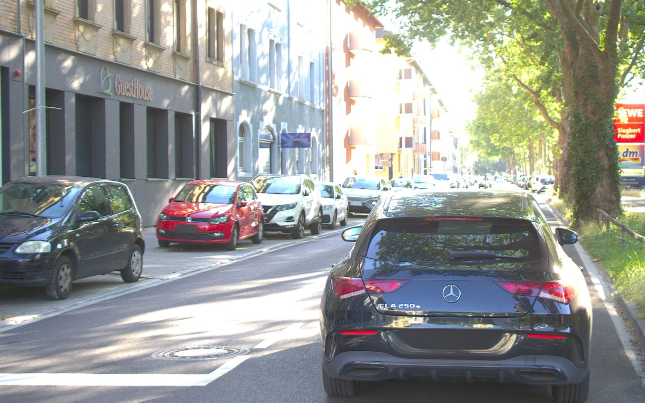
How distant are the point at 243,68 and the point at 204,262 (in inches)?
821

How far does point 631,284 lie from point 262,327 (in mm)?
5973

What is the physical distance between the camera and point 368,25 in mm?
72485

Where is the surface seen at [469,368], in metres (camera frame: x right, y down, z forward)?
(0.86, 0.98, 6.65)

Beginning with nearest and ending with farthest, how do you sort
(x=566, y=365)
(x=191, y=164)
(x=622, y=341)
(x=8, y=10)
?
1. (x=566, y=365)
2. (x=622, y=341)
3. (x=8, y=10)
4. (x=191, y=164)

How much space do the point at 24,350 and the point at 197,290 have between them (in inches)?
207

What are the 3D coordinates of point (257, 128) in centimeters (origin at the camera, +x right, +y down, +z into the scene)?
(-234, -256, 4311)

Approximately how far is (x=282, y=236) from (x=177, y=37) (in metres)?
7.75

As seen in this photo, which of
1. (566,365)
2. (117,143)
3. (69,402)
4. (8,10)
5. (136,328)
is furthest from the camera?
(117,143)

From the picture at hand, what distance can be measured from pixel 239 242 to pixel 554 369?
1770 cm

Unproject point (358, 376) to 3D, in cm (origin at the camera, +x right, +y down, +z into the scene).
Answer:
(22, 104, 672)

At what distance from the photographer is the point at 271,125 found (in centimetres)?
4506

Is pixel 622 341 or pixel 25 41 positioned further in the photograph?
pixel 25 41

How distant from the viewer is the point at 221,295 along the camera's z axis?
15.0m

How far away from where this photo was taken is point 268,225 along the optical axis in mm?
26479

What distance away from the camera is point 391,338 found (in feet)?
22.2

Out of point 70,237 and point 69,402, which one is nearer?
point 69,402

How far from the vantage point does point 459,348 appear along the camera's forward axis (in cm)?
671

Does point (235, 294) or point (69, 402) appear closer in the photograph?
point (69, 402)

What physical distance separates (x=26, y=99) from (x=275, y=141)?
2509cm

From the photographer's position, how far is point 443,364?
21.9ft

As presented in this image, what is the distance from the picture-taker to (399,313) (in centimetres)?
681

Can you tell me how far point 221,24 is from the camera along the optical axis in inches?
1501
